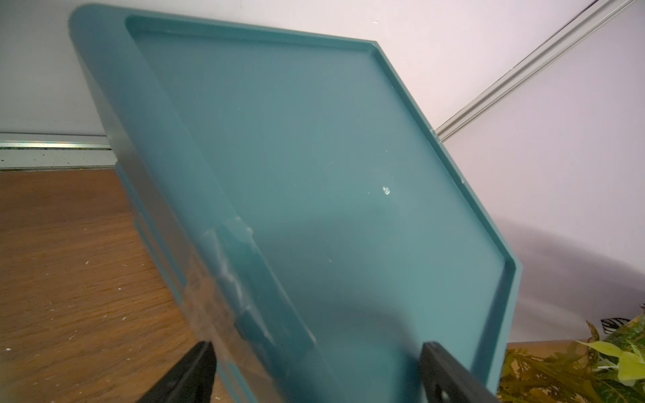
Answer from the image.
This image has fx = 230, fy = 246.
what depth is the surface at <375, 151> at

approximately 14.0 cm

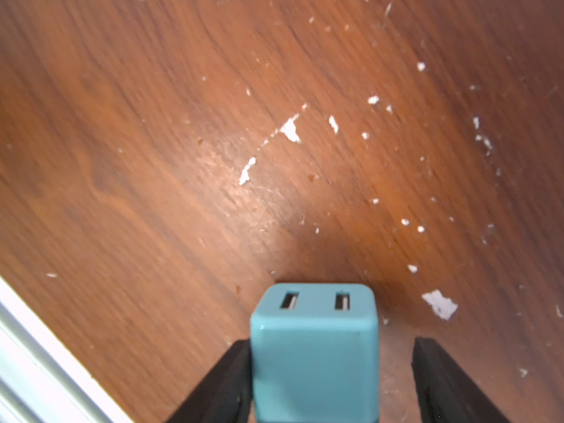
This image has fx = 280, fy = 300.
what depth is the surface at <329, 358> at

approximately 8.3 cm

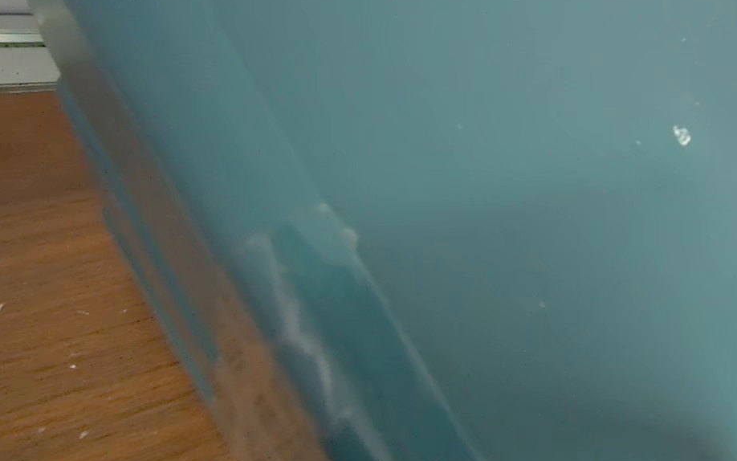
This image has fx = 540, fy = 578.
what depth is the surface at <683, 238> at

approximately 10.3 cm

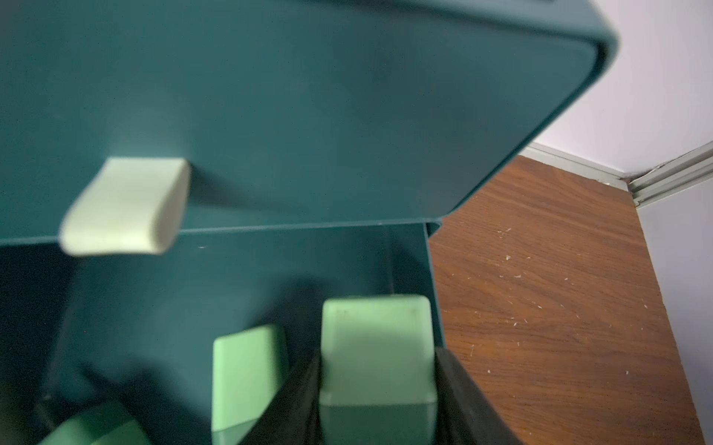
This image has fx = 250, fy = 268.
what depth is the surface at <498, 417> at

approximately 6.2 cm

